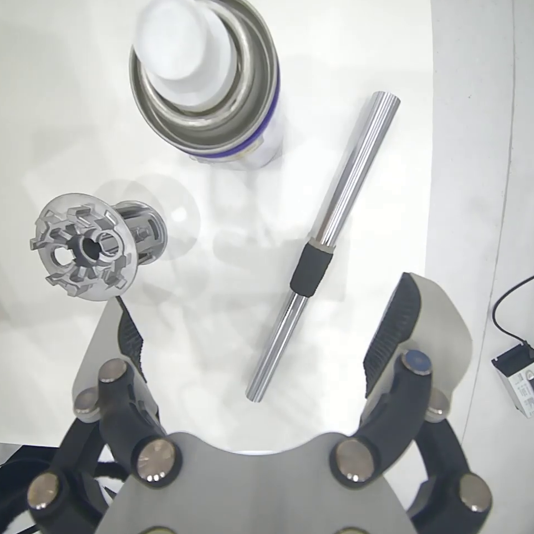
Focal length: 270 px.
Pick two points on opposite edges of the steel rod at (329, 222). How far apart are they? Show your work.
Actual size ≈ 23.7 cm
Edge pixels: (252, 401), (387, 92)
Size in the image = √((387 - 252)² + (401 - 92)²) = 337 px
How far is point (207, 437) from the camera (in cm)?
26.2
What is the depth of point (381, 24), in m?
0.140
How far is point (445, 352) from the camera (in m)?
0.081
